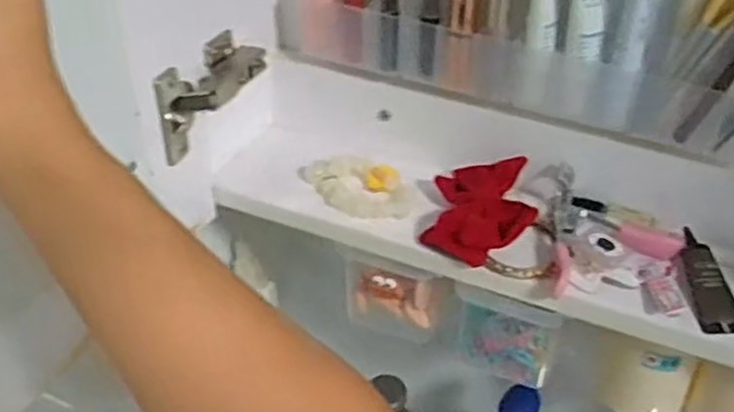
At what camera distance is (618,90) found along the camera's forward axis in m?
0.473

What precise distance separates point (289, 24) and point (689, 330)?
350 mm

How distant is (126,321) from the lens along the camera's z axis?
0.284 meters

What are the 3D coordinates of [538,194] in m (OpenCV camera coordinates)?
(0.121, -0.008, 0.536)

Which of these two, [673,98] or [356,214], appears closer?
[673,98]

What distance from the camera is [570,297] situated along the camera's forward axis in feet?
1.542

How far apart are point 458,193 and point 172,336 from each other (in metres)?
0.280

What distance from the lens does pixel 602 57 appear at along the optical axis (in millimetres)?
472

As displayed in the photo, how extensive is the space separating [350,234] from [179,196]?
127 mm

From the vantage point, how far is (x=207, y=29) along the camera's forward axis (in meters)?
0.515

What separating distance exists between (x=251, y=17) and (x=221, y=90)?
7.2cm

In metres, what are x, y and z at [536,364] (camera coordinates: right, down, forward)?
(0.116, 0.109, 0.522)

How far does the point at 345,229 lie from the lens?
524 mm

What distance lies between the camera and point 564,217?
501 millimetres

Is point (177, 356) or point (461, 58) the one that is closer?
point (177, 356)

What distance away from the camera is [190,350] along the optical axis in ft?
0.933

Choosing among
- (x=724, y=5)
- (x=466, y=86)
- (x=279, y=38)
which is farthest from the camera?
(x=279, y=38)

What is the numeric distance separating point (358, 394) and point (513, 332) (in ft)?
0.796

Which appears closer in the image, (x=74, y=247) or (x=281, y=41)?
(x=74, y=247)

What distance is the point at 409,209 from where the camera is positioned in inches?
20.92

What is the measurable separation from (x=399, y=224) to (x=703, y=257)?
0.198 m

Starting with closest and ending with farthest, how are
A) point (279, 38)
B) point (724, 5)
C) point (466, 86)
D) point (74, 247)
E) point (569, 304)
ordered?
point (74, 247)
point (724, 5)
point (569, 304)
point (466, 86)
point (279, 38)

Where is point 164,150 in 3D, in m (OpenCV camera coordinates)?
(-0.122, -0.034, 0.484)
